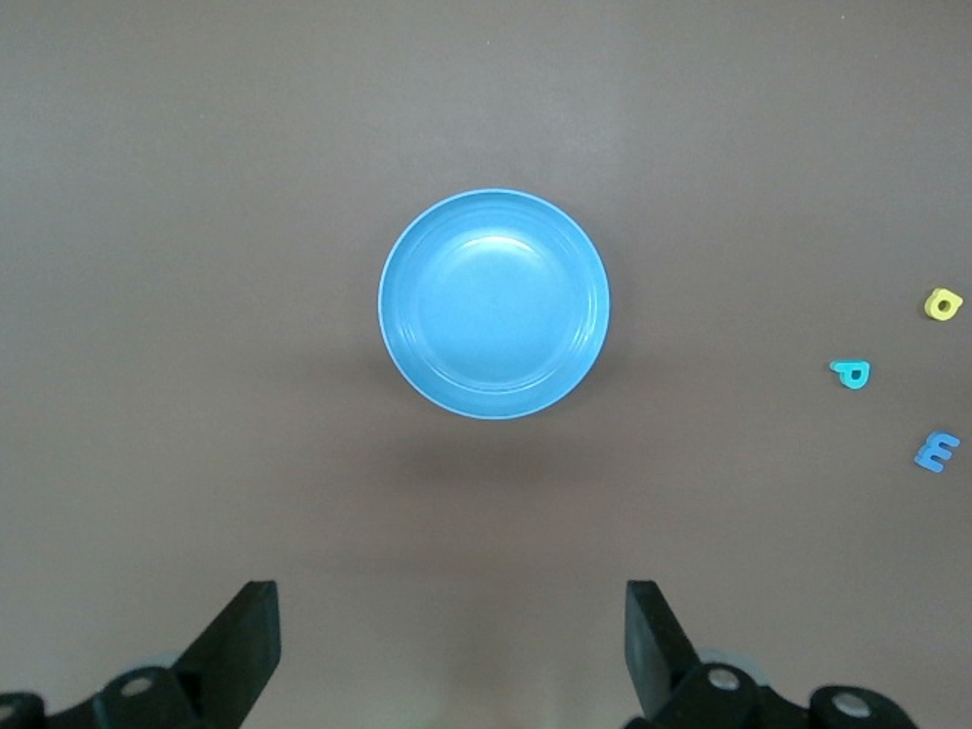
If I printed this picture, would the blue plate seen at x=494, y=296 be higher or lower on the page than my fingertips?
higher
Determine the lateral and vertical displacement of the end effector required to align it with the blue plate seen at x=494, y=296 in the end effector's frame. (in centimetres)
1.3 centimeters to the right, 9.6 centimeters up
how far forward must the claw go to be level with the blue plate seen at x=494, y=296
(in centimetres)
36.7 centimeters
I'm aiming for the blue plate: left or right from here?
right
